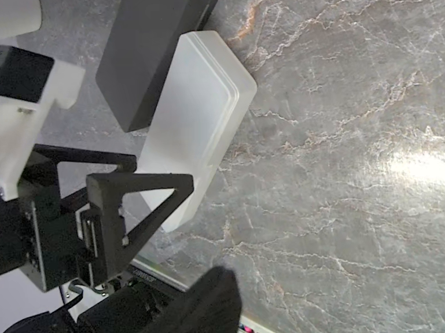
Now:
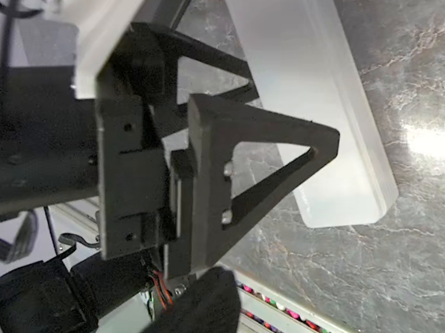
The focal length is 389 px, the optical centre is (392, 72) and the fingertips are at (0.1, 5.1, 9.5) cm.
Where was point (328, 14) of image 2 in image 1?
[309, 72]
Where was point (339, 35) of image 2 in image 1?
[321, 90]
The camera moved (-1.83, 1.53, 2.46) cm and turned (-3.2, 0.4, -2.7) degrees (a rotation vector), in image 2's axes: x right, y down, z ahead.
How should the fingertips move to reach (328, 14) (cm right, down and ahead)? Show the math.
In image 1: (309, 72)
Lens distortion: small, but non-square pixels can throw off triangulation
Estimated depth: about 23.4 cm
Right of the camera: about -3.9 cm
Down from the camera: about -3.3 cm
From the fingertips = (right, down, depth) - fingertips = (-3.9, -3.3, 23.4) - (0.1, 5.1, 9.5) = (-4.0, -8.4, 13.9) cm
Between the fingers? no
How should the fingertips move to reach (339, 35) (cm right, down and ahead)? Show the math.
In image 1: (321, 90)
Lens distortion: small, but non-square pixels can throw off triangulation
Estimated depth: about 23.8 cm
Right of the camera: about -3.2 cm
Down from the camera: about -2.1 cm
From the fingertips = (right, down, depth) - fingertips = (-3.2, -2.1, 23.8) - (0.1, 5.1, 9.5) = (-3.3, -7.2, 14.3) cm
Between the fingers? no
